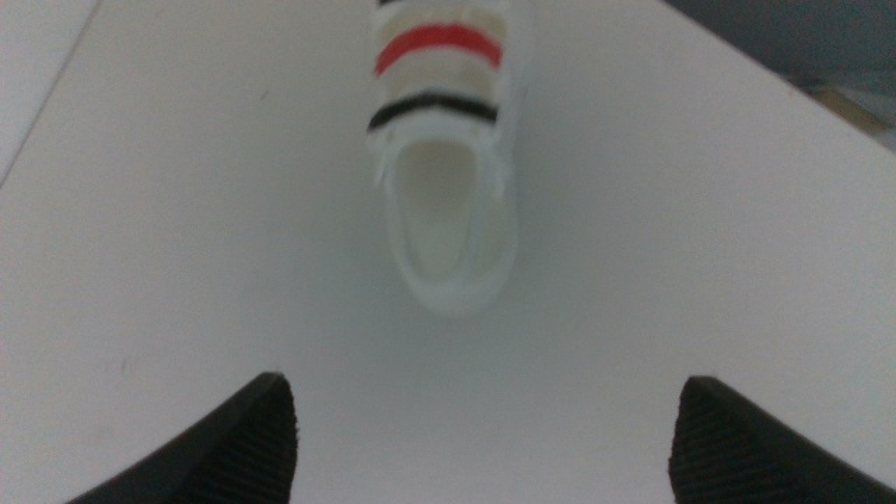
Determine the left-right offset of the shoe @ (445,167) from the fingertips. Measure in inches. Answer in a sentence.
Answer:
It comes to 0.3 inches to the left.
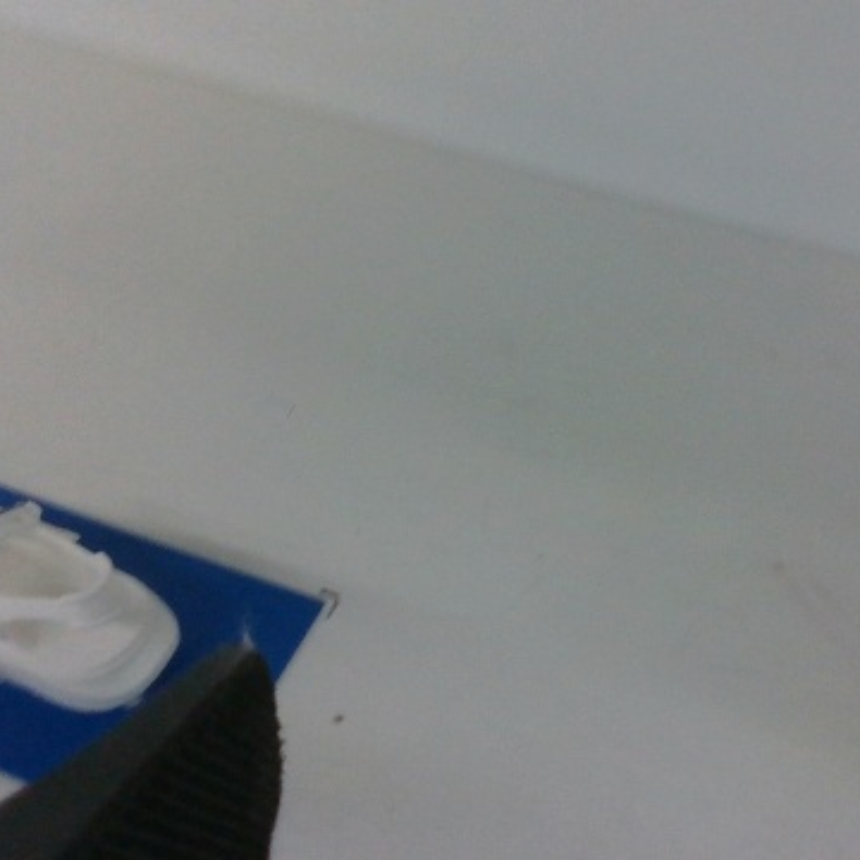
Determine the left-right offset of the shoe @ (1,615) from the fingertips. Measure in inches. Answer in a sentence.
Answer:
It comes to 7.4 inches to the left.
